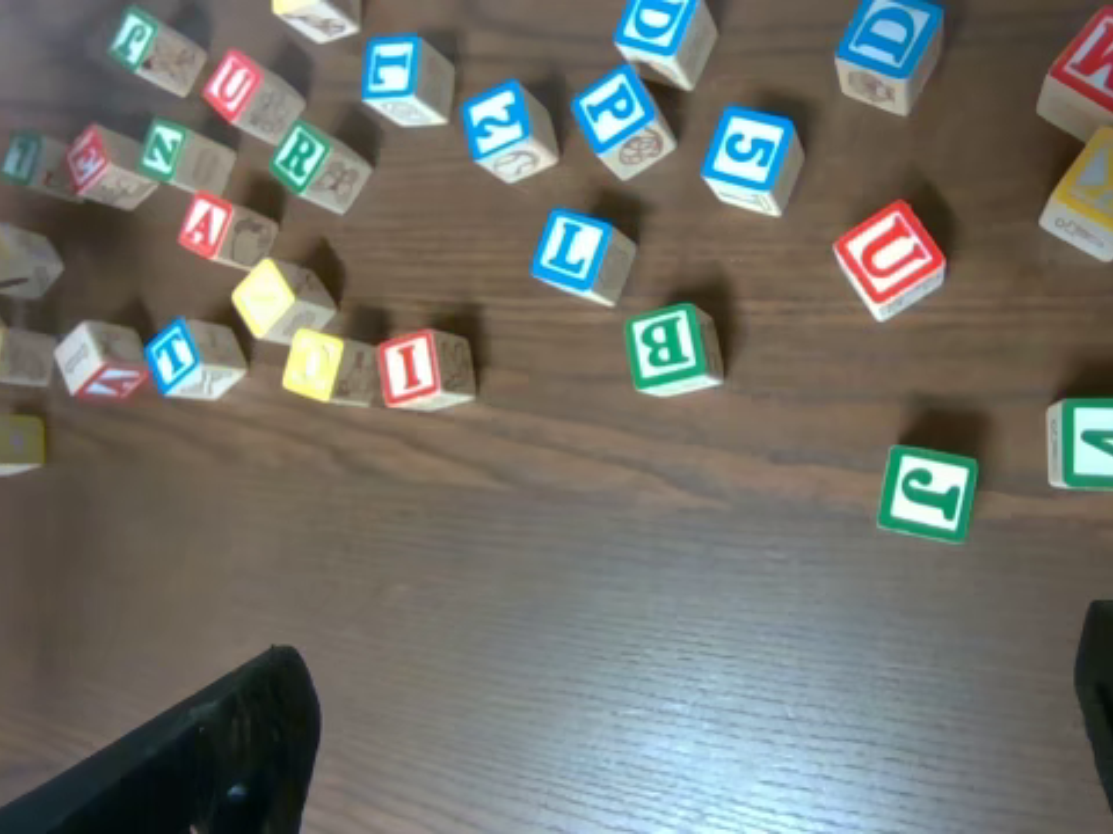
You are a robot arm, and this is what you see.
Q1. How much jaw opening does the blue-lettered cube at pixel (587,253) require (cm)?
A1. Close to 4.1 centimeters.

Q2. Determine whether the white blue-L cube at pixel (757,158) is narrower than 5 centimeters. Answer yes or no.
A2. yes

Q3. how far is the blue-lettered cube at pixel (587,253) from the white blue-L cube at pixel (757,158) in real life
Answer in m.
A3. Close to 0.078 meters.

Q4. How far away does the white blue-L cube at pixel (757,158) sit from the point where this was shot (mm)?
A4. It's about 292 millimeters away.

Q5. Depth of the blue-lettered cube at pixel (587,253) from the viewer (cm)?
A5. It's 31.2 centimeters away.

